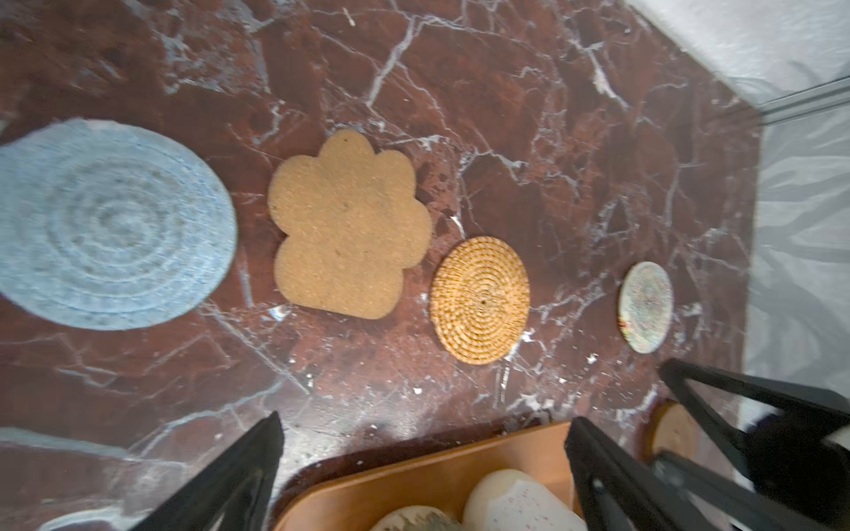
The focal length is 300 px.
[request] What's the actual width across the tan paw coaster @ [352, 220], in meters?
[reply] 0.115
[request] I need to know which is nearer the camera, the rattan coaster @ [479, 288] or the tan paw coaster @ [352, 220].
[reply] tan paw coaster
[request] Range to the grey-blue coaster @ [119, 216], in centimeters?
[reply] 16.1
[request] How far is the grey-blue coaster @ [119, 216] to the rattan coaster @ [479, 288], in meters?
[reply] 0.242
